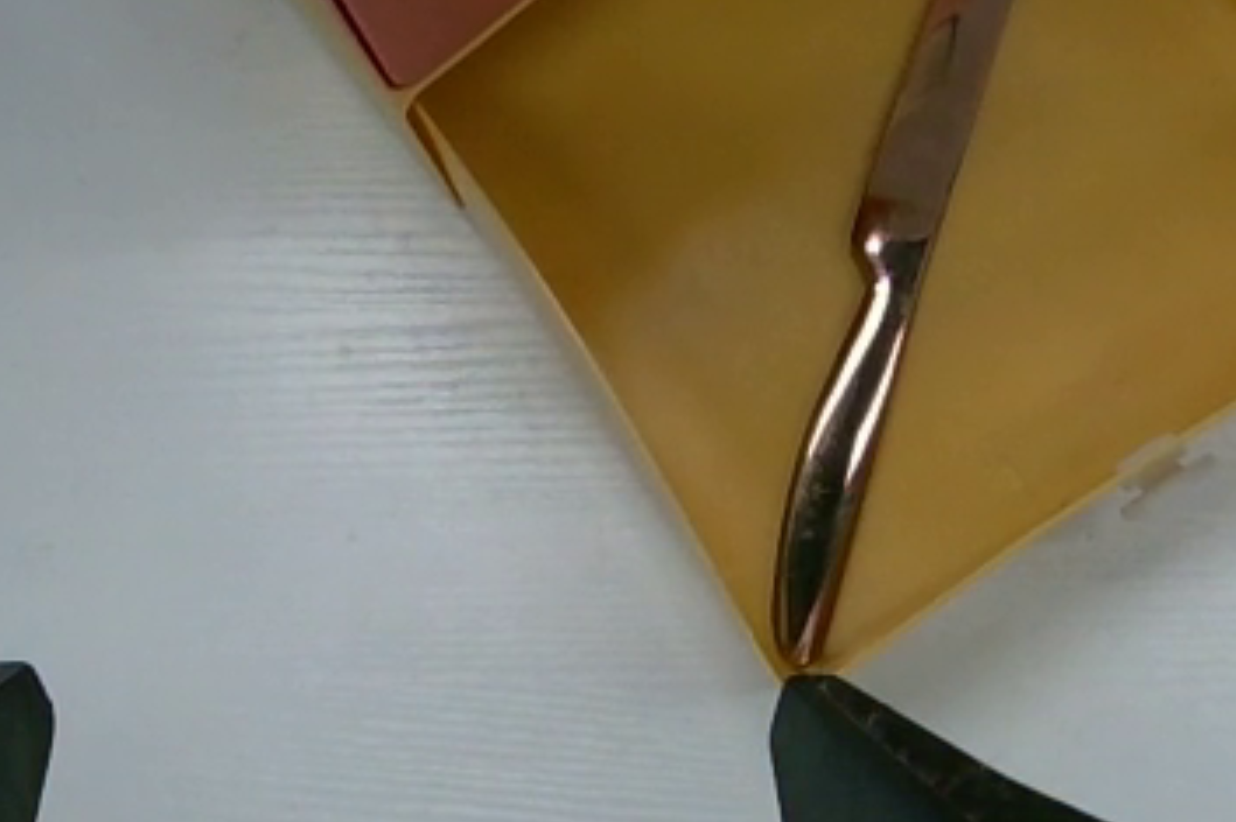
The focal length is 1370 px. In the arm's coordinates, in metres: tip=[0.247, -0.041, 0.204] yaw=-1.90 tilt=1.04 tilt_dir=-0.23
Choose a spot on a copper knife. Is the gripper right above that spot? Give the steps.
Copper knife: pixel (957, 40)
Where the gripper would land: (566, 726)
Offset right in the picture ≈ 0.099 m
Offset up in the picture ≈ 0.167 m
Picture right, in the arm's axes = (cos(yaw), sin(yaw)) = (cos(-1.90), sin(-1.90)) = (-0.323, -0.946)
Picture up, in the arm's axes = (-sin(yaw), cos(yaw)) = (0.946, -0.323)
Move = offset right · picture right + offset up · picture up = 0.099 · (-0.323, -0.946) + 0.167 · (0.946, -0.323) = (0.126, -0.148) m
Target = tip + move = (0.247, -0.041) + (0.126, -0.148) = (0.373, -0.189) m
Distance to move = √(0.126² + (-0.148)²) = 0.194 m
Lined up (within 0.02 m)? 0.194 ≥ 0.02, so no
